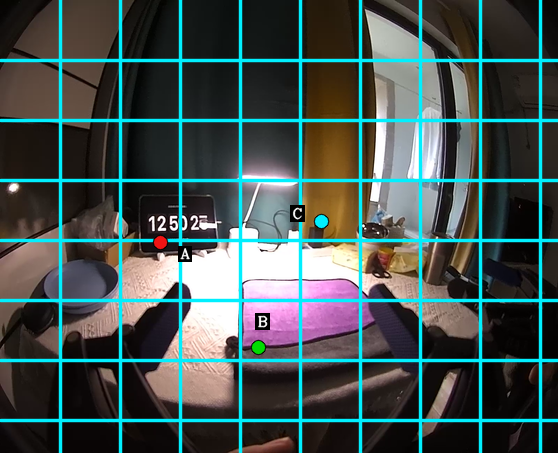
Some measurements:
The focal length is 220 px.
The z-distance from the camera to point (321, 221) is 75.9 centimeters.
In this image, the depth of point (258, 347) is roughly 28.5 centimeters.
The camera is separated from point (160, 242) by 56.1 centimeters.
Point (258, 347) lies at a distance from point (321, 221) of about 54.7 centimeters.
